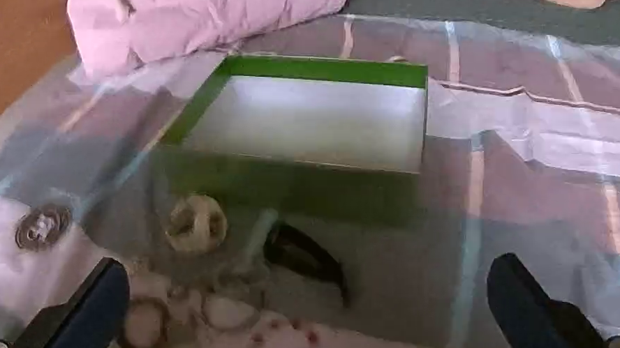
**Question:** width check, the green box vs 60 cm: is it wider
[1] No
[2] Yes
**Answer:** 1

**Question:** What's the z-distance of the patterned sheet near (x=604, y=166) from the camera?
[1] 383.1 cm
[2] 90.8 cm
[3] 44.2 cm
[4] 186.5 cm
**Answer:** 3

